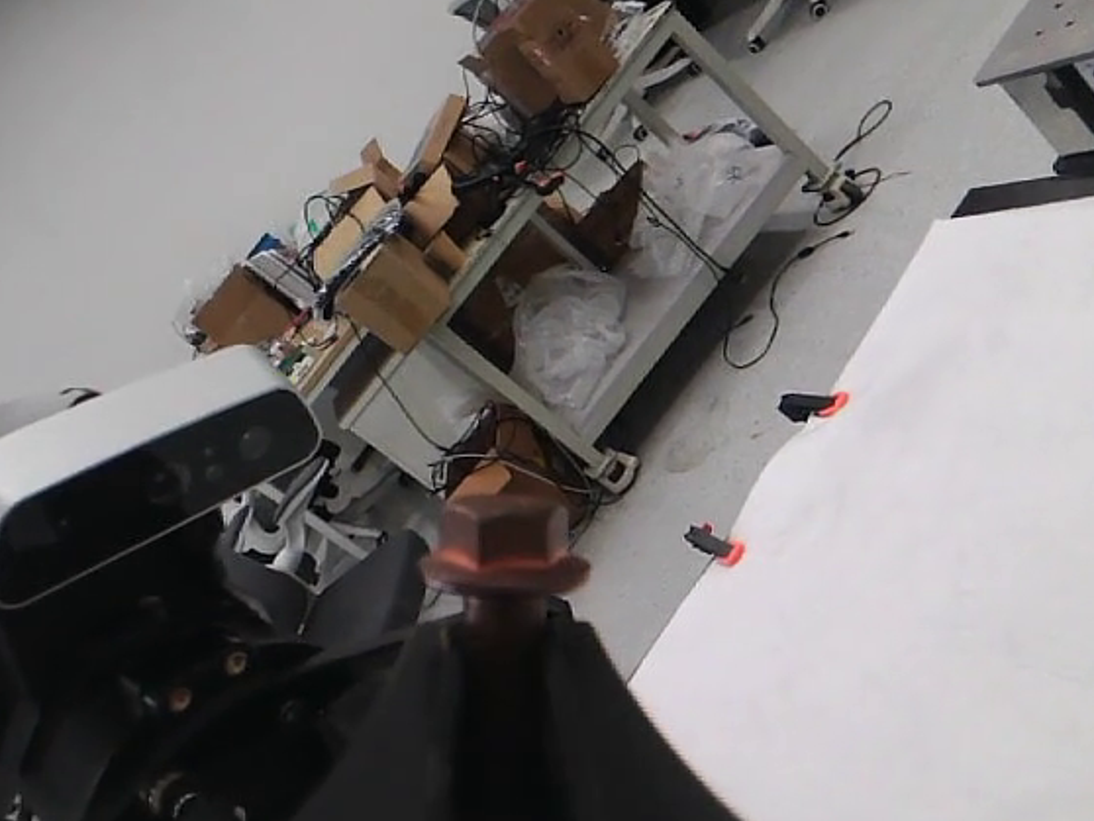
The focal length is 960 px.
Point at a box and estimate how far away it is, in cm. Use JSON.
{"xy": [395, 296], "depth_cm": 197.2}
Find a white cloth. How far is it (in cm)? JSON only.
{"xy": [887, 688], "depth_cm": 47.7}
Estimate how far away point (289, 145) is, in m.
3.39
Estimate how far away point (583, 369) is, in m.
2.26
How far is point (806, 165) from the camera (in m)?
2.06
